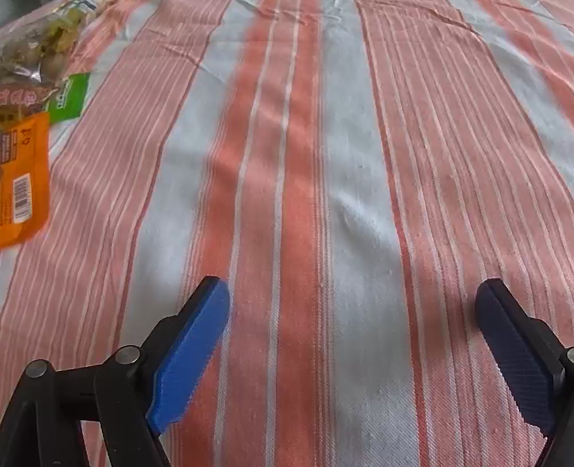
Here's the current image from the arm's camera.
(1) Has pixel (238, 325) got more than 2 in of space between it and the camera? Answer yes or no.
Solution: Yes.
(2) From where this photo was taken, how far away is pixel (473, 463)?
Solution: 3.4 in.
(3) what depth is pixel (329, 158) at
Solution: 6.3 in.
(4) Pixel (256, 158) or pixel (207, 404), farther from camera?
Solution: Pixel (256, 158).
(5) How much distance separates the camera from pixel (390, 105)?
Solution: 6.8 in.
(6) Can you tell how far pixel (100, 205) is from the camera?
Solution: 6.6 in.
